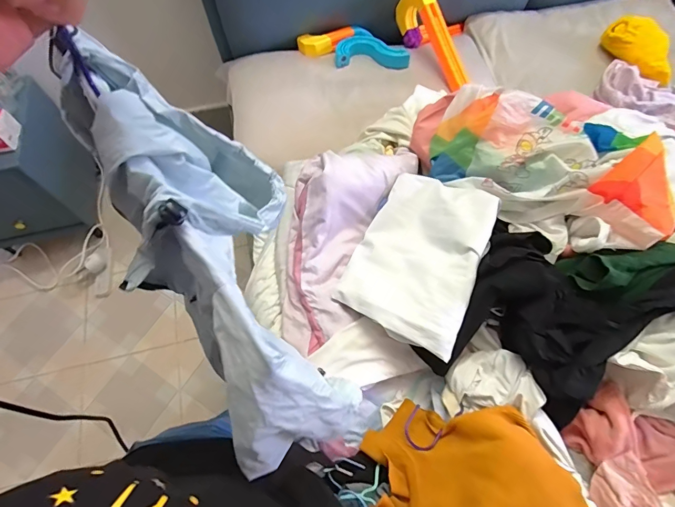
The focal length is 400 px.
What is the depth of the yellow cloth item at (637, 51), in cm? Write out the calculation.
Opposite edges: (602, 33), (671, 78)
Real span ≈ 21.0 cm
Span in the image = √((671 - 602)² + (78 - 33)²) = 82 px
Distance = focal length · real span / span in the image = 400 · 21.0 / 82 = 102.4 cm
